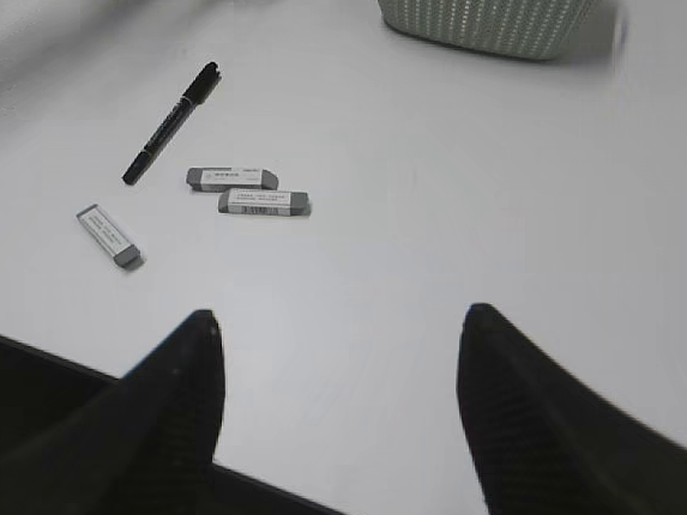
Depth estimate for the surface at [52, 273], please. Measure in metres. 0.389 metres.
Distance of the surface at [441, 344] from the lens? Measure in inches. 14.3 inches.
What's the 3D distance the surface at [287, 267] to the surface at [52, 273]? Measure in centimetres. 15.2 centimetres.
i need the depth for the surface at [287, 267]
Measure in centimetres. 39.2 centimetres.
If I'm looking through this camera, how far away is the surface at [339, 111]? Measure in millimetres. 470 millimetres.
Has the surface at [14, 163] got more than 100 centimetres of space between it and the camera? No.
